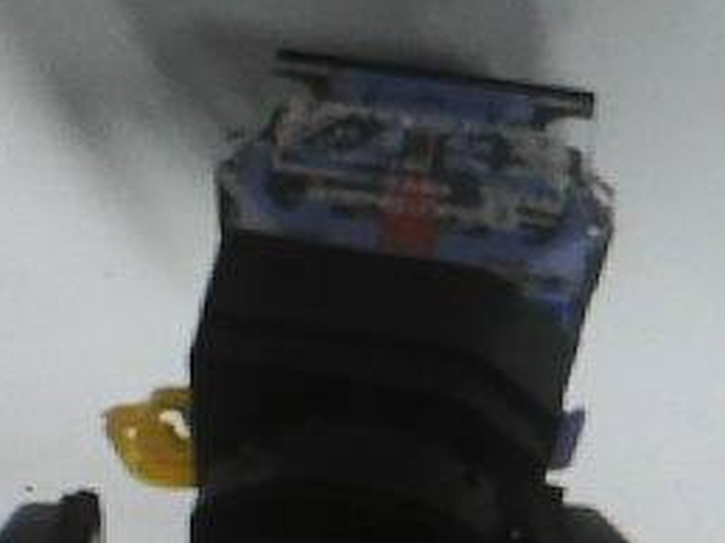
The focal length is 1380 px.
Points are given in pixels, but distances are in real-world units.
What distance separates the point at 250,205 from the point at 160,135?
3.1 centimetres

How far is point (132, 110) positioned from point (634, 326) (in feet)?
0.20

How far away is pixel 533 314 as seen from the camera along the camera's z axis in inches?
4.71

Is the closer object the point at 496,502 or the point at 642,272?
the point at 496,502

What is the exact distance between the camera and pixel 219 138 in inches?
5.87

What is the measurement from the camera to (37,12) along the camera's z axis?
0.14 m

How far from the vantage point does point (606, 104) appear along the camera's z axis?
140 mm

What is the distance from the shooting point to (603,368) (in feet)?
0.54

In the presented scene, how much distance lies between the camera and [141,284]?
0.539ft

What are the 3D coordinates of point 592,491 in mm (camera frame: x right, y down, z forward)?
(29, 28, 177)

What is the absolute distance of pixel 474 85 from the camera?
0.14 meters

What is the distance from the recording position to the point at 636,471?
17.4 centimetres

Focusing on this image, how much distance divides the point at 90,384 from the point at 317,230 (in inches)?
2.61

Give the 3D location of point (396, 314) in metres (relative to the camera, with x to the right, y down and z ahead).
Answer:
(0.003, 0.004, 0.116)

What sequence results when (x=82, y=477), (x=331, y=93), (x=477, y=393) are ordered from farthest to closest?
(x=82, y=477)
(x=331, y=93)
(x=477, y=393)

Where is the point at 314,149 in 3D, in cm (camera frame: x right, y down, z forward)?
(-0.4, -1.1, 12.7)

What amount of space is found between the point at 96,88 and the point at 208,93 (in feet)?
0.04

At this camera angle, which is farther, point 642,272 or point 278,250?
point 642,272

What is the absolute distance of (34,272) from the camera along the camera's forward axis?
6.52 inches

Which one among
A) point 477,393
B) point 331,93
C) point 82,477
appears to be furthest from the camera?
point 82,477

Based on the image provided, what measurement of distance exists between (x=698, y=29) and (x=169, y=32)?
0.05m
